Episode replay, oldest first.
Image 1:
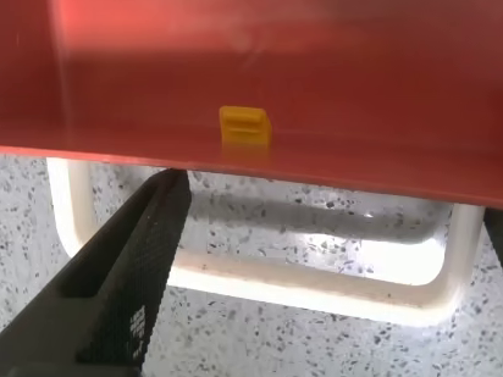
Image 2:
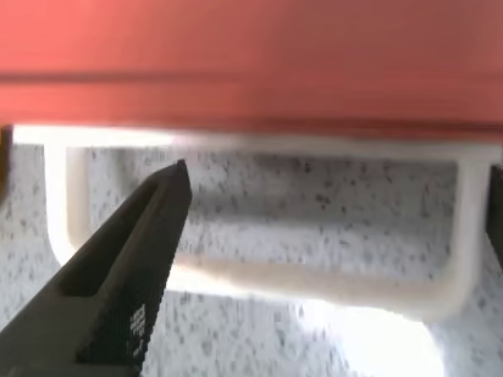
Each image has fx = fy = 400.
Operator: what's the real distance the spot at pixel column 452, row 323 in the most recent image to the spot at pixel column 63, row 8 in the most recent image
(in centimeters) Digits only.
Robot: 16.9
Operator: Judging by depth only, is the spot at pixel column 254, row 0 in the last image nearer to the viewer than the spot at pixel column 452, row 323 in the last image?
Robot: Yes.
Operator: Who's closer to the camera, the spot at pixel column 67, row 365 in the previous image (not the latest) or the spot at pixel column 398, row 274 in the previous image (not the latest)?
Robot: spot at pixel column 67, row 365 in the previous image (not the latest)
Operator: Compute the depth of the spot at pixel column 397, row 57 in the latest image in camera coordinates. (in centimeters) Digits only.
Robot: 7.8
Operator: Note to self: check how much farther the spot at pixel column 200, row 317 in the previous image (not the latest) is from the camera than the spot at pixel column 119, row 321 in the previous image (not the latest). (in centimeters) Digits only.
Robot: 12.1
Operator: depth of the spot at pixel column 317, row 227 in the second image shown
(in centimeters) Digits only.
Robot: 16.7
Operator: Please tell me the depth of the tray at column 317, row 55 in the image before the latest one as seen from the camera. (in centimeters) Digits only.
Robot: 14.1
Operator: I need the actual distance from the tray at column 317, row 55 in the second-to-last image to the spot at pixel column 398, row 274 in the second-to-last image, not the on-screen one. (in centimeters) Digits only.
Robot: 9.5
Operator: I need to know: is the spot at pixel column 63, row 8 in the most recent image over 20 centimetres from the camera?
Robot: No.
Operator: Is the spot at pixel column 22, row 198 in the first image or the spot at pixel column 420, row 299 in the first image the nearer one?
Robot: spot at pixel column 420, row 299 in the first image
